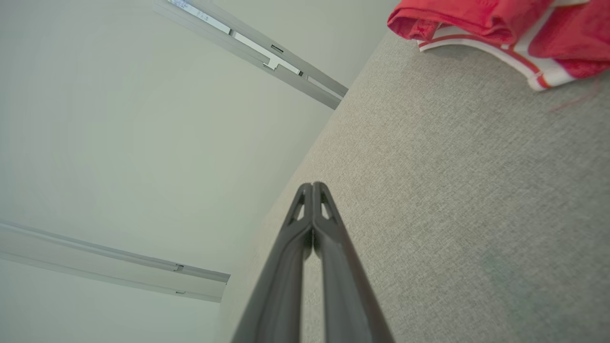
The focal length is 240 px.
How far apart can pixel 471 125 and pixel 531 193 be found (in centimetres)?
6.2

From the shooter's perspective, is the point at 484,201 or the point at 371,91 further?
the point at 371,91

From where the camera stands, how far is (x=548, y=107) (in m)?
0.13

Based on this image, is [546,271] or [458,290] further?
[458,290]

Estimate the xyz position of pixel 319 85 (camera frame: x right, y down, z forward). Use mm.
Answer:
(45, -261, 713)

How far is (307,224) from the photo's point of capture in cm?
8.2

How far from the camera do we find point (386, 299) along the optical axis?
176mm

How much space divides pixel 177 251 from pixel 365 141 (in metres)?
1.08

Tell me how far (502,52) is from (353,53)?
1.856 ft

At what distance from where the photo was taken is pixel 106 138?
72.7 cm

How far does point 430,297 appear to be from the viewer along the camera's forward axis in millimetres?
150

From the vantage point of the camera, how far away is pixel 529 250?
0.380ft

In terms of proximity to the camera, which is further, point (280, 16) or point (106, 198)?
point (106, 198)

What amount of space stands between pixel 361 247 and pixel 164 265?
1177mm

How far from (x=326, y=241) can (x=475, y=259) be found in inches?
4.59

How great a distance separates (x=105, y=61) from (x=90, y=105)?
154mm

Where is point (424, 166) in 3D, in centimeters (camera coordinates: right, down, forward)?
(9.7, -0.3, 18.8)

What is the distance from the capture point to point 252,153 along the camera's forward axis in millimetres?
812

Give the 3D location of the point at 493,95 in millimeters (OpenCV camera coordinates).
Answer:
(132, -53, 160)

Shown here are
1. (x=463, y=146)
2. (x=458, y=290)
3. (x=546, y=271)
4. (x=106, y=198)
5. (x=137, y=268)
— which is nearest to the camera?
(x=546, y=271)

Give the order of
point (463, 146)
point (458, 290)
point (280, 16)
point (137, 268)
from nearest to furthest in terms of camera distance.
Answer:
1. point (458, 290)
2. point (463, 146)
3. point (280, 16)
4. point (137, 268)

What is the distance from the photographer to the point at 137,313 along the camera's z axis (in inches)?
35.09

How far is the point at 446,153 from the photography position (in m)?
0.18
